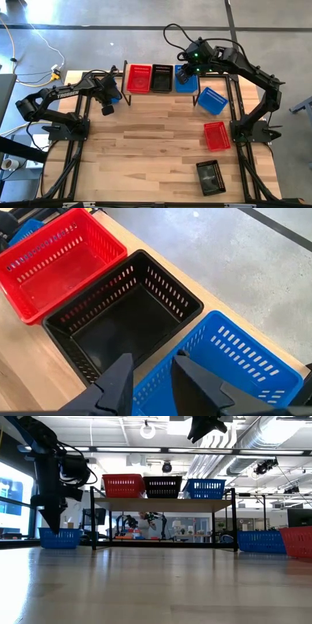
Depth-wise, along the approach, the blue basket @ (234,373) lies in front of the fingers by 5.9 in.
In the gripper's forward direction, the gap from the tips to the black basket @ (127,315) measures 8.3 in.
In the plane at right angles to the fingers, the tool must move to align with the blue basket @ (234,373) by 4.7 in right and 4.1 in down.
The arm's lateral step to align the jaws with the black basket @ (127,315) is 0.6 in left.
